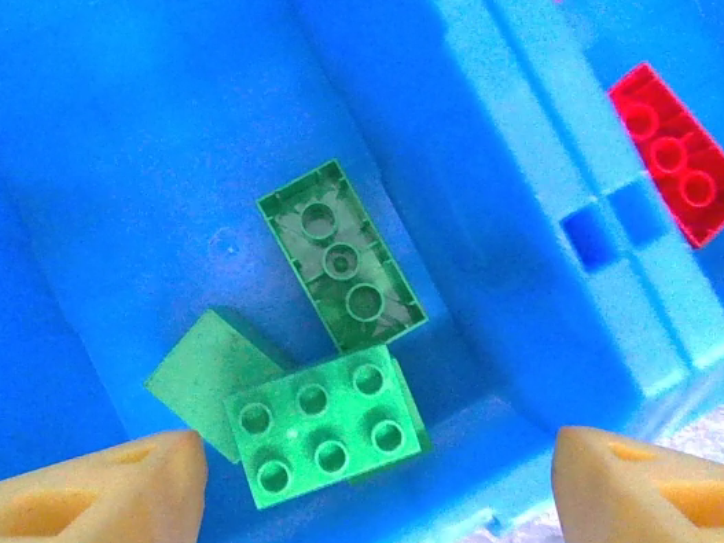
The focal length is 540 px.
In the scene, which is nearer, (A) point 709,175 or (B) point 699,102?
(A) point 709,175

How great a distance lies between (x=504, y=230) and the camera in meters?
0.120

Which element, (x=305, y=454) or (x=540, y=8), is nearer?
(x=540, y=8)

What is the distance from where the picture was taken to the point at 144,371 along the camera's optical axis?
19.8cm

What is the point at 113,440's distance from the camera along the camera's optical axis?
7.34 inches

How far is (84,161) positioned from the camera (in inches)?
7.96

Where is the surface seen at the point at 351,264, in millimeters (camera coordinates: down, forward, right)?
(-2, 189, -4)

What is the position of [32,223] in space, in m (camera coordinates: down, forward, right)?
(-0.018, 0.200, -0.122)

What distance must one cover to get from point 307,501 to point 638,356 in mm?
139

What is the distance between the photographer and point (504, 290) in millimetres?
139

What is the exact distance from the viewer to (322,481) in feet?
0.488

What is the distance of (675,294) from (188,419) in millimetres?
136

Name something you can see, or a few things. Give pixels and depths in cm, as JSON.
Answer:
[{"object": "green bricks", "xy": [342, 271], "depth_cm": 18.8}, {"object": "smooth blue tray", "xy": [528, 230], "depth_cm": 10.9}]

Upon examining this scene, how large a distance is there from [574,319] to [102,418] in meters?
0.159

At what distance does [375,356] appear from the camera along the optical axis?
0.153 m

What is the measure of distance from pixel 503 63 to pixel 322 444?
0.342ft

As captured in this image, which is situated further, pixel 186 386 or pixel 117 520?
pixel 186 386

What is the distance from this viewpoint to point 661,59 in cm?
21.6
